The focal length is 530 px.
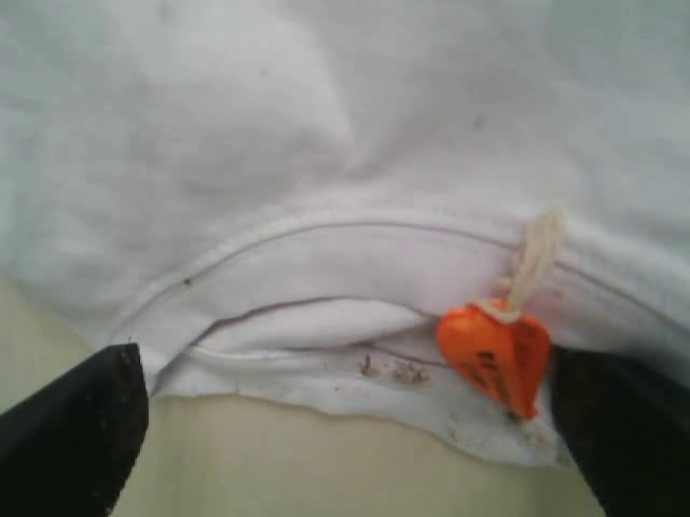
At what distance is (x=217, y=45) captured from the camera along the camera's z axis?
0.357 ft

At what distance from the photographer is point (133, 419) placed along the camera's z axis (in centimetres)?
11.2

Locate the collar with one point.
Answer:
[325,270]

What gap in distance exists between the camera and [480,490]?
5.60 inches

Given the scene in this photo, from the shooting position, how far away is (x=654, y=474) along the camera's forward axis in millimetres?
85

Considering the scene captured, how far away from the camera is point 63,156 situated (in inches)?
5.32

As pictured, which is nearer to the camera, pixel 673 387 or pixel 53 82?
pixel 673 387

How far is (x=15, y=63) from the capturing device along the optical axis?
0.126m

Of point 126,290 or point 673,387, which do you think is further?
point 126,290

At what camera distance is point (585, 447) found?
0.107 meters

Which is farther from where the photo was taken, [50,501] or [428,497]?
[428,497]

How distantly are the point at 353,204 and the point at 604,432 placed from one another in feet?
0.217

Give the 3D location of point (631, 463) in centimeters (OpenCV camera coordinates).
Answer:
(5.0, 4.0, 9.2)

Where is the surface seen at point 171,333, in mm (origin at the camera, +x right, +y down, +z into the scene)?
(-48, 28, 149)

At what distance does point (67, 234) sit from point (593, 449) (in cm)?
13.5

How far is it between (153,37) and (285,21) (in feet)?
0.096

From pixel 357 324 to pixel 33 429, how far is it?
0.066 meters

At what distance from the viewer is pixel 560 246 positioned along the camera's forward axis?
0.100 metres
